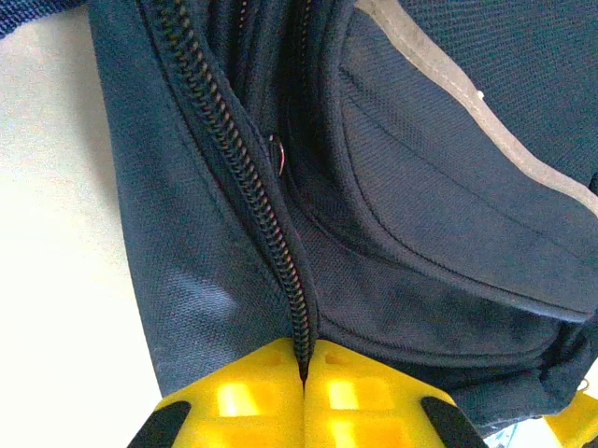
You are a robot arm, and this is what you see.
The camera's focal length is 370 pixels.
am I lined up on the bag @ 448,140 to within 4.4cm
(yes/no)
No.
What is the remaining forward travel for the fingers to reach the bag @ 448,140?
Around 2.0in.
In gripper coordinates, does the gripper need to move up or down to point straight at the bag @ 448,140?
Up.
